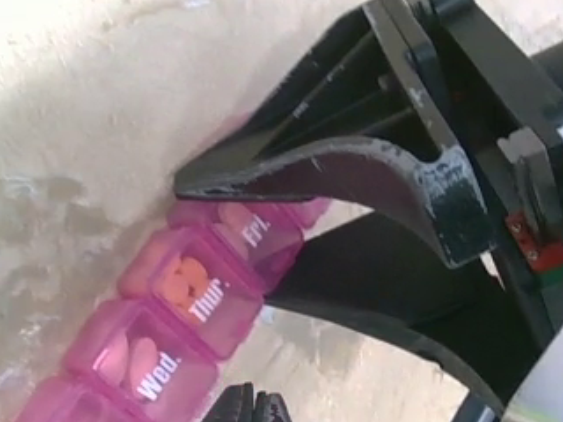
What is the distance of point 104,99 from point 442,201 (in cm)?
13.0

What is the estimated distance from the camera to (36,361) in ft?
0.64

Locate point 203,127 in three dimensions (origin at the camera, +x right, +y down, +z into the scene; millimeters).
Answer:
(-27, -28, 242)

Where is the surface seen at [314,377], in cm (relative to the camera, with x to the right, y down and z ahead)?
(1.3, 6.7, 27.0)

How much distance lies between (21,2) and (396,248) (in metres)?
0.13

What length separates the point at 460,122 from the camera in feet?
0.53

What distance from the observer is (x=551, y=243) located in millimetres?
134

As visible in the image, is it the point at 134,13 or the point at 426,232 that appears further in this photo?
the point at 134,13

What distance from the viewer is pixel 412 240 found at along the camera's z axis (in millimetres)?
214

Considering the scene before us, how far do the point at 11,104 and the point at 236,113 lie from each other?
0.265 feet

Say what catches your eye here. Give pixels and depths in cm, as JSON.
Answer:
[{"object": "organiser", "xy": [141, 373], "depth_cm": 19.7}]

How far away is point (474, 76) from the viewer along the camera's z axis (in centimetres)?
16.1

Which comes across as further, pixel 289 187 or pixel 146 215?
pixel 146 215

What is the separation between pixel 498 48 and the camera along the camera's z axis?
15.9 cm

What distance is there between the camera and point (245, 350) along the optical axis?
0.25 metres

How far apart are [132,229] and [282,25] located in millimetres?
102

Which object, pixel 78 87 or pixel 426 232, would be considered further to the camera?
pixel 78 87

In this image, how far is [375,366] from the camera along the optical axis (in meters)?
0.29
